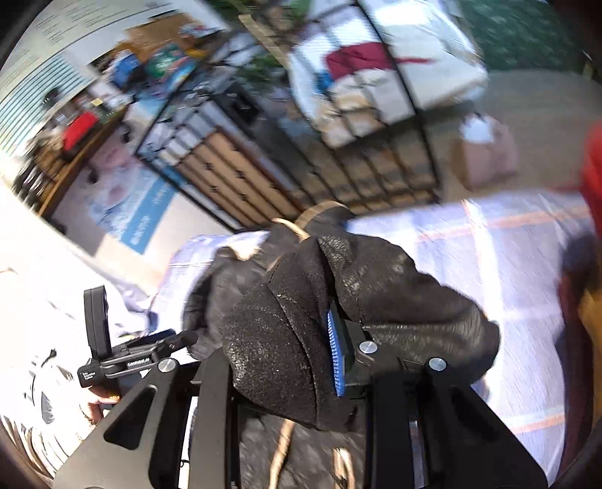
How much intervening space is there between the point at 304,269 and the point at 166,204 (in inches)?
54.92

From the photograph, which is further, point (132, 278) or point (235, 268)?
point (132, 278)

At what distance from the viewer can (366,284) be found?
12.8 centimetres

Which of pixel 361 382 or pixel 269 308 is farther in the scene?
pixel 269 308

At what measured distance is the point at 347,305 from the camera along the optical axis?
12.5 cm

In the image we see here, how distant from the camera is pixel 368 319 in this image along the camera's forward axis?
0.407 feet

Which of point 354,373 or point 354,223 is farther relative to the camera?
point 354,223

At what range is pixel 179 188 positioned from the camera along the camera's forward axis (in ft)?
4.10

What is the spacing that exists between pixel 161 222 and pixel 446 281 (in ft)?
4.55

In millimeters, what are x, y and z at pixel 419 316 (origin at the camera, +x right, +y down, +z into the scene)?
(70, 41, 121)

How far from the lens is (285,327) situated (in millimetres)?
93

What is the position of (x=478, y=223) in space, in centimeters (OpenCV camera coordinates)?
(31.3, -3.9, 32.0)

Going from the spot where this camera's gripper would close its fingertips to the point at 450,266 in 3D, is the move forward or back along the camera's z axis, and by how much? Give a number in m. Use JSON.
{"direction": "forward", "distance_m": 0.185}

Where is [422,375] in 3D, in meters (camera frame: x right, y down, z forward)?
(0.044, 0.047, 0.066)

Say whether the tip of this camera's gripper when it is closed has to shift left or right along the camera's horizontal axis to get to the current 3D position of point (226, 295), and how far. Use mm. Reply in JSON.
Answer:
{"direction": "left", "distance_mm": 183}

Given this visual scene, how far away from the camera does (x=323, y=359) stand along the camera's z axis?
0.09 metres

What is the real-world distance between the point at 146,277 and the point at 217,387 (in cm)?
129.5

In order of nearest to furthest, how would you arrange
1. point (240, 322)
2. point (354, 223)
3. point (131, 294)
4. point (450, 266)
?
1. point (240, 322)
2. point (450, 266)
3. point (354, 223)
4. point (131, 294)

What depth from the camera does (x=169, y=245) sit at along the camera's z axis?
121.4 centimetres

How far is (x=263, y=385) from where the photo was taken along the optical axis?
73mm

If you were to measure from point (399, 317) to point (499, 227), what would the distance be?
13.19 inches

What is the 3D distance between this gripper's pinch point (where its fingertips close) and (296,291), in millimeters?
23

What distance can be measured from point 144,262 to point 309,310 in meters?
1.30

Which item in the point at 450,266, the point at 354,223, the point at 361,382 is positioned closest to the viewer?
the point at 361,382

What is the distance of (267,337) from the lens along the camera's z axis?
0.285ft

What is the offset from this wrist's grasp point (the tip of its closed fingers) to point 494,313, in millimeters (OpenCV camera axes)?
(274, 59, 103)

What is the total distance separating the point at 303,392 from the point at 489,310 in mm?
316
